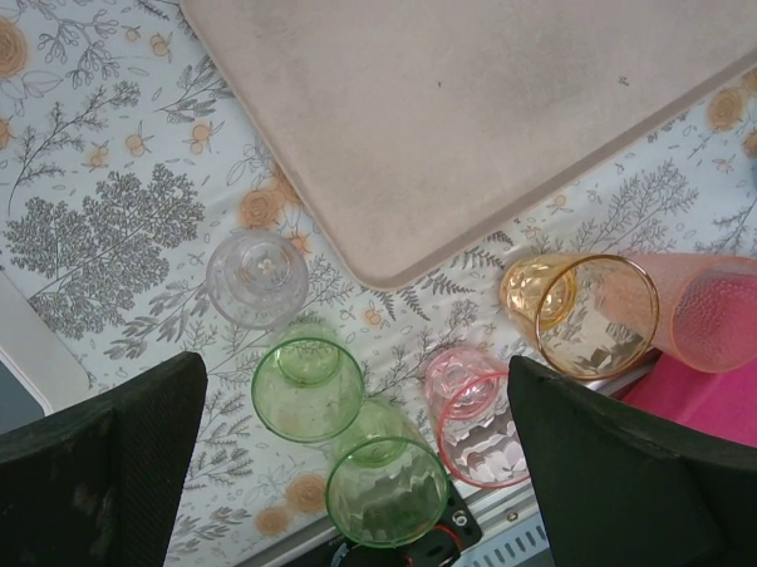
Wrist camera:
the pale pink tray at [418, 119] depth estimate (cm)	35.9
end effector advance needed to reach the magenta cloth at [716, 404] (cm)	10.4
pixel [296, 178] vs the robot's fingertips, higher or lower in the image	higher
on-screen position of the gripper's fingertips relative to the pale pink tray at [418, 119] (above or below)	below
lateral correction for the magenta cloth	right
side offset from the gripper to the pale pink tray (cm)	4.5 to the right
